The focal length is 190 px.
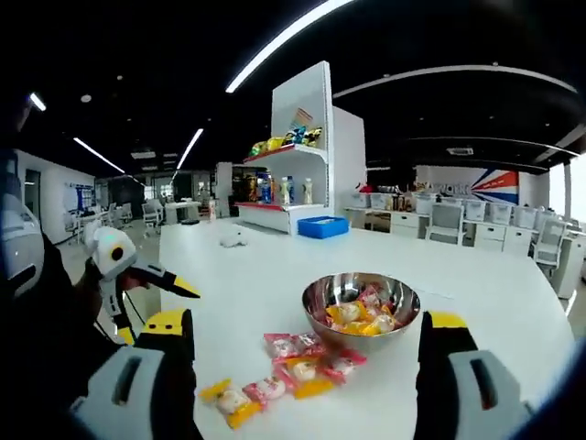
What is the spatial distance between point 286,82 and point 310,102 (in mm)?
480

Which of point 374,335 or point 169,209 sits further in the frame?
point 169,209

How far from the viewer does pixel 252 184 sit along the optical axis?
154.2 cm

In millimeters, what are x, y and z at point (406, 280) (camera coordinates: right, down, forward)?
(317, 180, 508)

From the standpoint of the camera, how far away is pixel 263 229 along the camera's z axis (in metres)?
1.314

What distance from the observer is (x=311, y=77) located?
1.262 m

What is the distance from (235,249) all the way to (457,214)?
2.226 metres

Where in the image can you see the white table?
(238, 275)

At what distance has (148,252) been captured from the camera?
9.431ft

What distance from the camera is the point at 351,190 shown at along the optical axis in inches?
128.93

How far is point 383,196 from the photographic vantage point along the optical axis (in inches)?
99.92

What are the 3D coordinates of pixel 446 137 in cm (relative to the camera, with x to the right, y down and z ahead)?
(372.5, -213.6, 360.8)

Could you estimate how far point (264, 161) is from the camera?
1.458 metres

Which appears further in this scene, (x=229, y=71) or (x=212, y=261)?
(x=229, y=71)

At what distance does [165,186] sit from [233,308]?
281.57 inches

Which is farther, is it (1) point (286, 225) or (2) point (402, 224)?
(2) point (402, 224)

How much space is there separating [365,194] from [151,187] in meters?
6.760

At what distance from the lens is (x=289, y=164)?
1.463 metres

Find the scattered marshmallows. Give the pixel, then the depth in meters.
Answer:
[289,371], 0.217 meters
